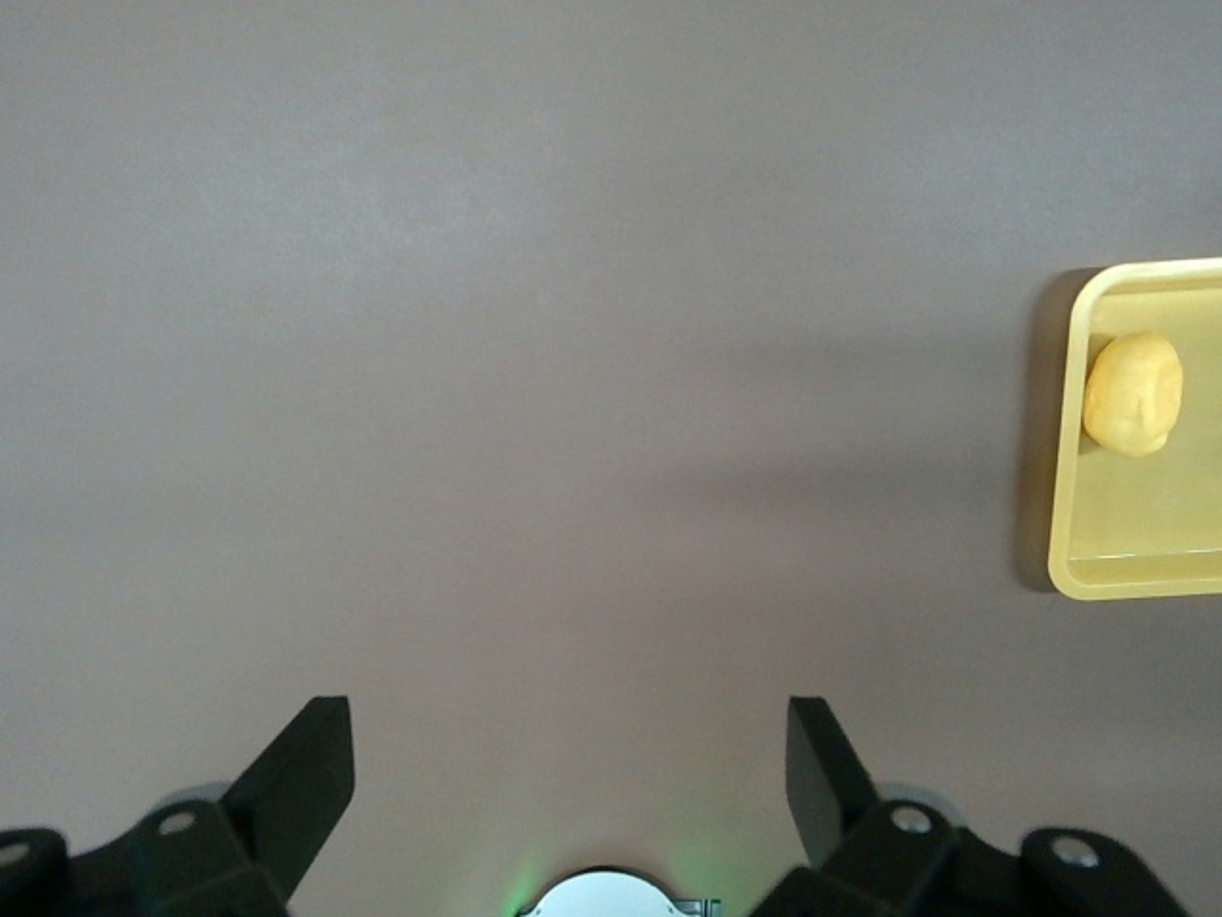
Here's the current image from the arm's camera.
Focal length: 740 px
Quick question, how long is the potato? A rough figure will do. Don't use digits. three inches
